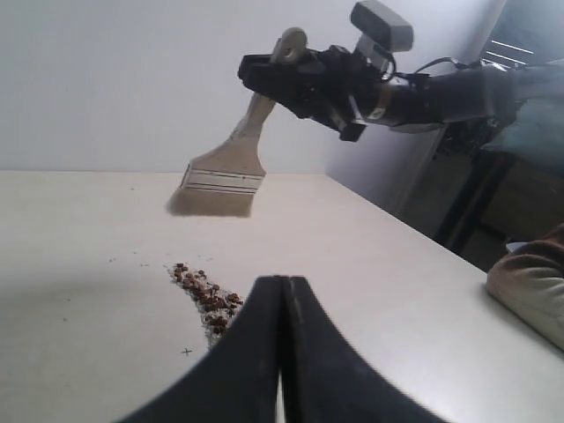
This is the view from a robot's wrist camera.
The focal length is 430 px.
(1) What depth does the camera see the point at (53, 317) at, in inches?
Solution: 15.6
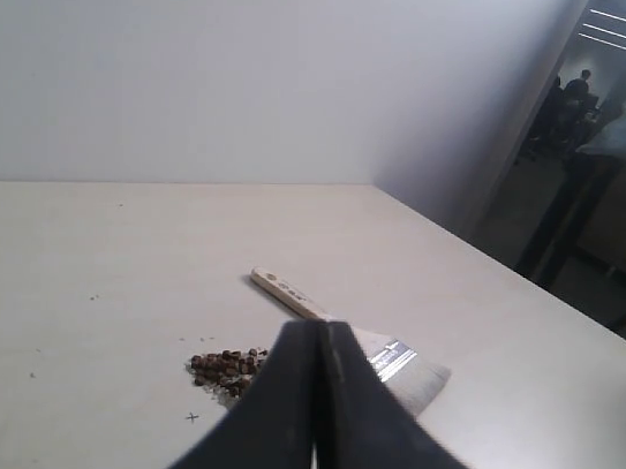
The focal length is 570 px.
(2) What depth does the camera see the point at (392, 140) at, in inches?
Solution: 43.4
